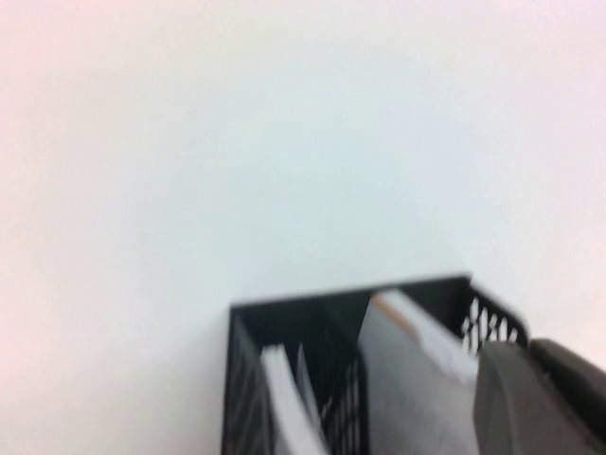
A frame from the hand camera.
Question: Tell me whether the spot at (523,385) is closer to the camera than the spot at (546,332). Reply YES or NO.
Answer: YES.

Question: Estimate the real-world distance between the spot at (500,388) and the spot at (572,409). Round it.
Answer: 1 centimetre.

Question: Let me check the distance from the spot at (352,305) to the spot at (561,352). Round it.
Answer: 40 centimetres.

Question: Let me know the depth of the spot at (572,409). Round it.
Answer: 9 centimetres.

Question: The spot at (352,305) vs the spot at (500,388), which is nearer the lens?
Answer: The spot at (500,388).

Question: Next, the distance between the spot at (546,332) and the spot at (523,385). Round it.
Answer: 64 centimetres.

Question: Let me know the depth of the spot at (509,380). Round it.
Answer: 9 centimetres.

